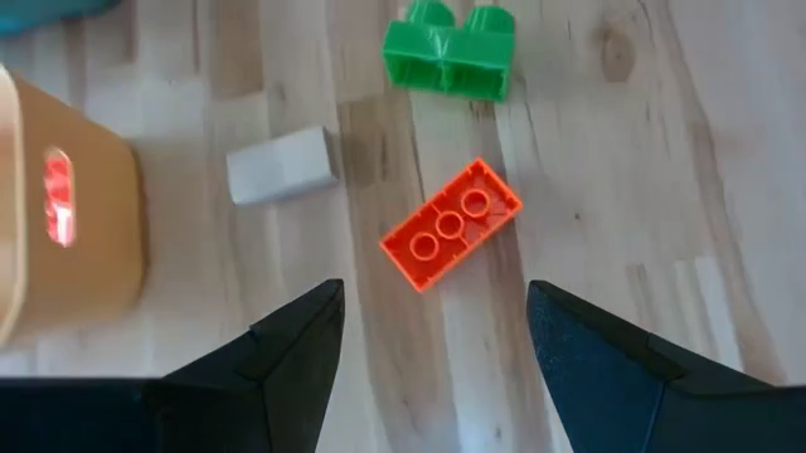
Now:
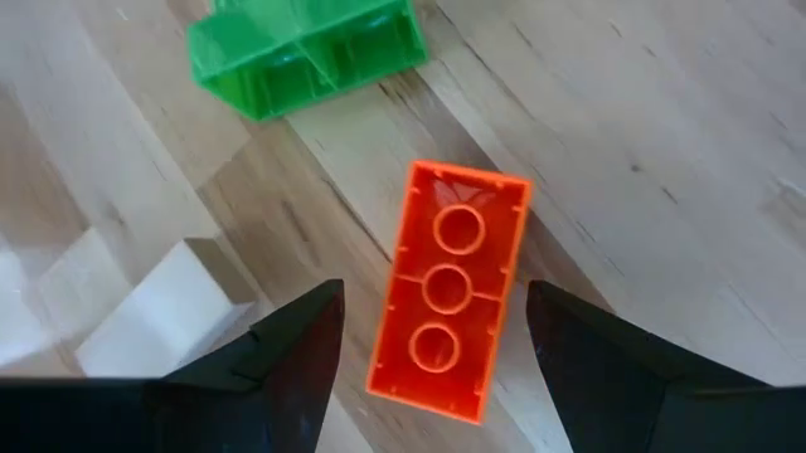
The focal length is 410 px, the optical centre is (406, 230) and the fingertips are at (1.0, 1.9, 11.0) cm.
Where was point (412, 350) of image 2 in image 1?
[412, 240]
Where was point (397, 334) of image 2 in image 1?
[411, 228]
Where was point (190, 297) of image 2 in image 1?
[309, 158]
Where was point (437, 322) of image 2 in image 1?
[434, 236]
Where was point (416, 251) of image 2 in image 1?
[448, 198]
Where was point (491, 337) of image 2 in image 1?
[453, 259]
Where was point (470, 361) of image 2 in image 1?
[435, 263]
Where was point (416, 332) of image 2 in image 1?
[420, 233]
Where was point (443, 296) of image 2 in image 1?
[445, 227]
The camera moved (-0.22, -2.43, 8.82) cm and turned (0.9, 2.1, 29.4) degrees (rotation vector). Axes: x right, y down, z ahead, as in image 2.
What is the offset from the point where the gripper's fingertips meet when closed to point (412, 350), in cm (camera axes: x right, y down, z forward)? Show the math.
In image 1: (412, 240)
Lens distortion: small
With the camera's turn undone = (412, 240) rotated by (-0.9, -2.1, -29.4) degrees = (403, 246)
Parallax in y = 246 - 350 = -104 px
Pixels from centre = 246 - 230 = 16 px
Depth = (focal length × move down - pixels from centre × move ahead) / parallax = (410 × (-2.43) - 16 × 8.82) / (-104) = (-996.3 - 141.12) / (-104) = -1137.42 / (-104) = 10.9 cm
Right of the camera = (x - centre x) × depth / focal length = (412 - 406) × 10.9 / 410 = 0.2 cm
Down from the camera = (y - centre y) × depth / focal length = (350 - 230) × 10.9 / 410 = 3.2 cm
Offset = (right, down, depth) - fingertips = (0.2, 3.2, 10.9) - (1.0, 1.9, 11.0) = (-0.8, 1.3, -0.1) cm
Between the fingers? maybe
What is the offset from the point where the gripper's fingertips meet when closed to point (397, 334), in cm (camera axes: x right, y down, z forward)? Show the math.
In image 1: (411, 228)
Lens distortion: small
With the camera's turn undone = (411, 228) rotated by (-0.9, -2.1, -29.4) degrees = (397, 236)
Parallax in y = 236 - 334 = -98 px
Pixels from centre = 236 - 230 = 6 px
Depth = (focal length × move down - pixels from centre × move ahead) / parallax = (410 × (-2.43) - 6 × 8.82) / (-98) = (-996.3 - 52.92) / (-98) = -1049.22 / (-98) = 10.7 cm
Right of the camera = (x - centre x) × depth / focal length = (397 - 406) × 10.7 / 410 = -0.2 cm
Down from the camera = (y - centre y) × depth / focal length = (334 - 230) × 10.7 / 410 = 2.7 cm
Offset = (right, down, depth) - fingertips = (-0.2, 2.7, 10.7) - (1.0, 1.9, 11.0) = (-1.2, 0.8, -0.3) cm
Between the fingers? yes
